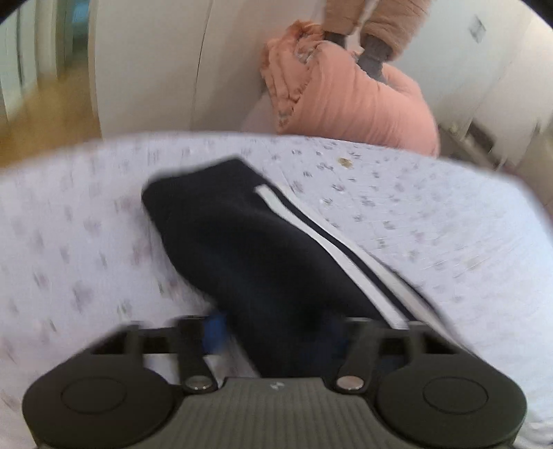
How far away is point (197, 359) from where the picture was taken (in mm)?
71

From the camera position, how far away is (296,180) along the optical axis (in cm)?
22.4

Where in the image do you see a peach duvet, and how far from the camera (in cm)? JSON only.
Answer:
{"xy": [348, 100], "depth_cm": 50.7}

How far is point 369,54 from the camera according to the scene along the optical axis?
50.6 cm

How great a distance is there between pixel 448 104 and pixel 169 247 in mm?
1728

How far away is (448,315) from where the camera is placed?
0.592 feet

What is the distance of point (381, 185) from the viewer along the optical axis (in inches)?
10.18

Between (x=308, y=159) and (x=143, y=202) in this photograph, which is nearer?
(x=143, y=202)

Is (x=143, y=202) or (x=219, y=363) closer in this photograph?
(x=219, y=363)

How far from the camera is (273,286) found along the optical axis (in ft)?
0.429

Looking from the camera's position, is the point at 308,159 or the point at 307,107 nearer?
the point at 308,159

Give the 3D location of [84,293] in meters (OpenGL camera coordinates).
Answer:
(-0.116, -0.031, -0.121)

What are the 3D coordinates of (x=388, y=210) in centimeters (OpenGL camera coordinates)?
(10.9, 3.0, -23.5)

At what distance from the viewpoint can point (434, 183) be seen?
307 millimetres

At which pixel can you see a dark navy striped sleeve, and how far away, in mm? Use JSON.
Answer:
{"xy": [262, 248], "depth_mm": 138}

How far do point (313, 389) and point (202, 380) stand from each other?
30 mm

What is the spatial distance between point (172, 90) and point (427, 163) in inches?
31.50

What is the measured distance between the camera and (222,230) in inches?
5.71

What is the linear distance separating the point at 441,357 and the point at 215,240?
125 millimetres

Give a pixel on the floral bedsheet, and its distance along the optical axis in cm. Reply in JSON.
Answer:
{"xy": [432, 221], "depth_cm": 25.0}
